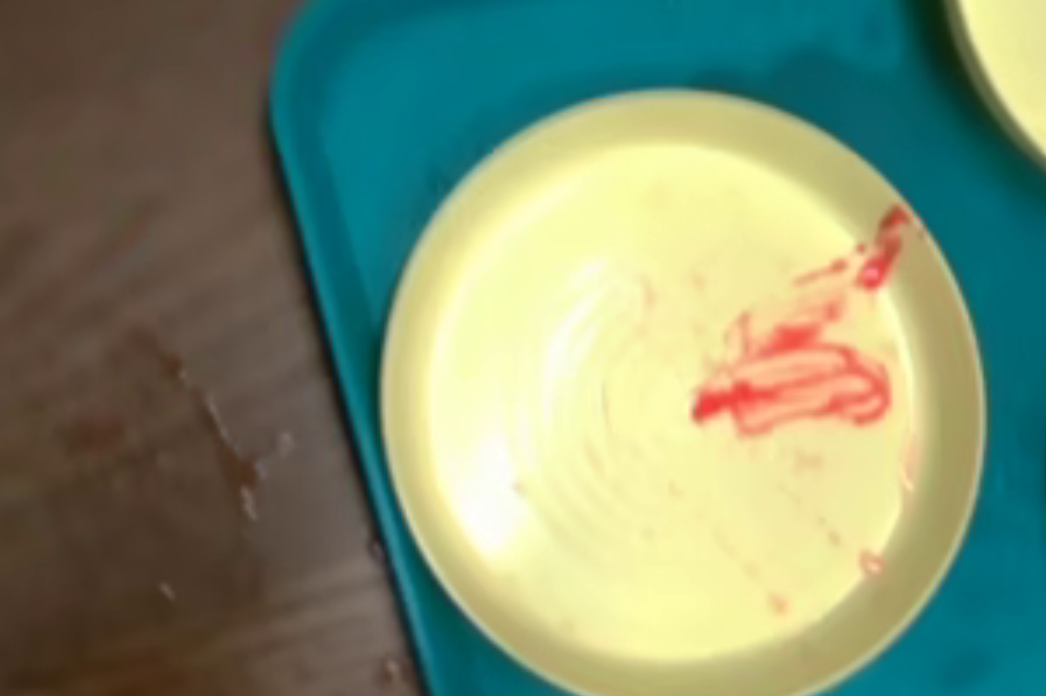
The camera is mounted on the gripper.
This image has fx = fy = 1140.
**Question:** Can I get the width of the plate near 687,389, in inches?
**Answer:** Something like 7.4 inches.

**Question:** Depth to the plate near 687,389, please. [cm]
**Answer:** About 35.4 centimeters.

